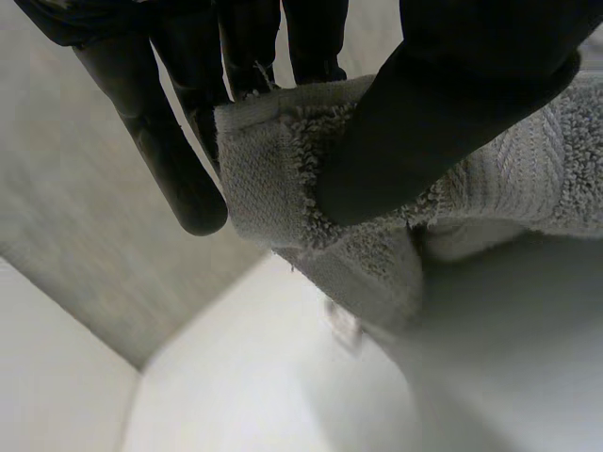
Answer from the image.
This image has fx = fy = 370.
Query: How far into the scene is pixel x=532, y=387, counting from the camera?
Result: 21.3 cm
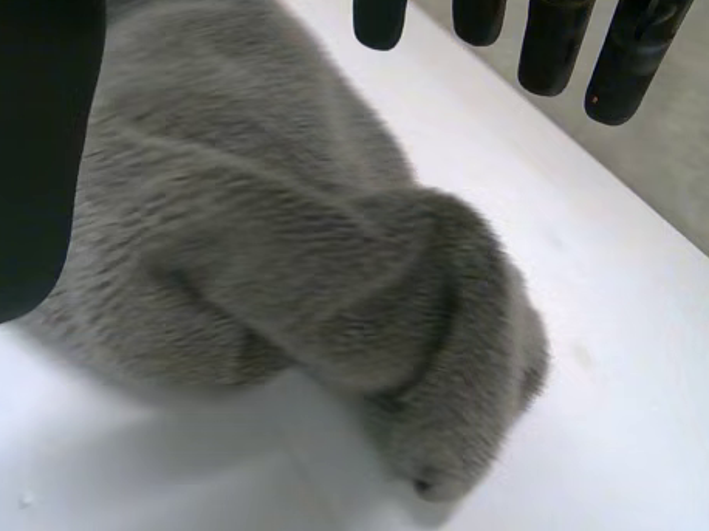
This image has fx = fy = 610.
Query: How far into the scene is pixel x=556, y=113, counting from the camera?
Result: 68.2 cm
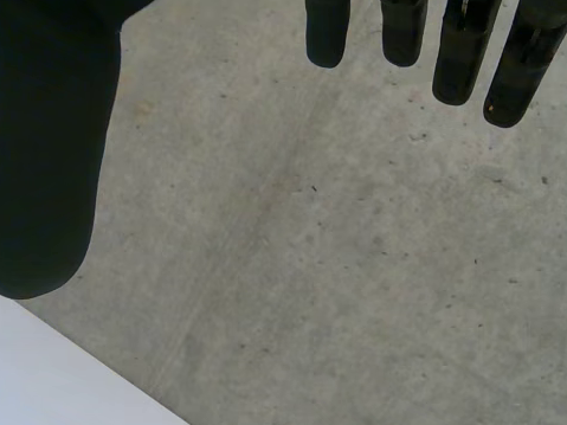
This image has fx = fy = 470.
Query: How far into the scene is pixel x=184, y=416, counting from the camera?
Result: 74.9 cm
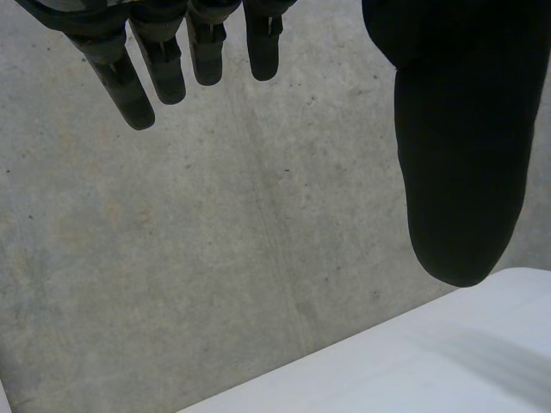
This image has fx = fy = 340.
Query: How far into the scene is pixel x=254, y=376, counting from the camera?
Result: 75.1 cm
